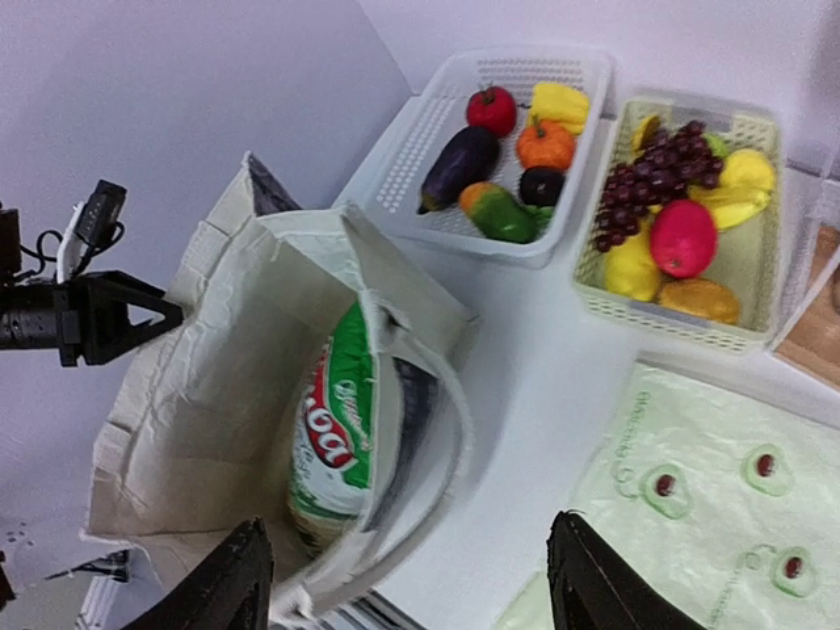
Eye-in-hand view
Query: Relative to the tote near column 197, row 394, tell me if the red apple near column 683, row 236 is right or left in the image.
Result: right
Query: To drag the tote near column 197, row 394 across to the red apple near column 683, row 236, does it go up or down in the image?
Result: up
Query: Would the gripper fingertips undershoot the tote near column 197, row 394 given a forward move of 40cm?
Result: No
